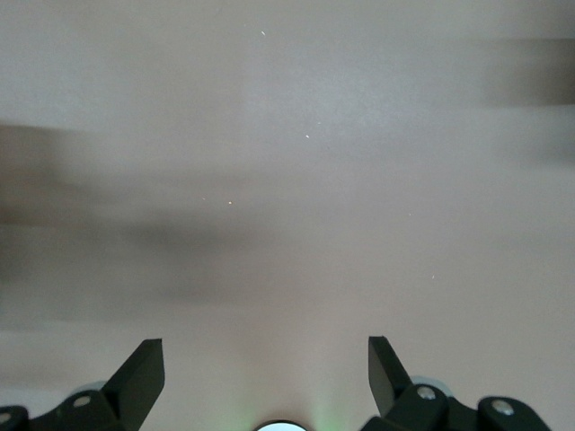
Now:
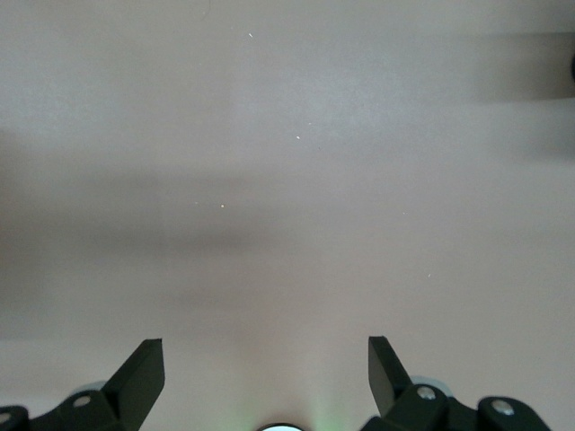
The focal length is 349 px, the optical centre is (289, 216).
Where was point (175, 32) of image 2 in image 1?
[187, 28]
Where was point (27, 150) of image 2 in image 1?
[34, 142]
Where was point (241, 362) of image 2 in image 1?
[243, 359]
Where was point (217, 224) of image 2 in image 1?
[224, 220]
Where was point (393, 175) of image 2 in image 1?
[401, 176]
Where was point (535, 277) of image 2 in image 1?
[538, 281]
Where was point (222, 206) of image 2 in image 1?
[229, 203]
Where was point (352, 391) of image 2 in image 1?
[353, 391]
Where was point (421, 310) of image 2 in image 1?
[424, 311]
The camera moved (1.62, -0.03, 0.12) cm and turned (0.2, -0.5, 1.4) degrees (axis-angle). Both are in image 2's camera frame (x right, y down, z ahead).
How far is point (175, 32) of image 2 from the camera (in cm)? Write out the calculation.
Match in image 1: (187, 28)
Lens distortion: small
With the camera's turn undone = (187, 28) rotated by (-0.2, 0.5, -1.4) degrees = (186, 33)
Parallax in x = 186 - 175 = 11 px
Pixels from centre = 186 - 289 = -103 px
Depth = (focal length · move right - pixels from centre · move ahead) / parallax = (349 · 1.62 - (-103) · 0.12) / 11 = (565.38 - (-12.36)) / 11 = 577.74 / 11 = 52.5 cm
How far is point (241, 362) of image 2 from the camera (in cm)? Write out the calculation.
Match in image 1: (243, 359)
Lens distortion: small
With the camera's turn undone = (243, 359) rotated by (-0.2, 0.5, -1.4) degrees = (250, 361)
Parallax in x = 250 - 241 = 9 px, too small to triangulate
Depth by eye ≈ 66.4 cm
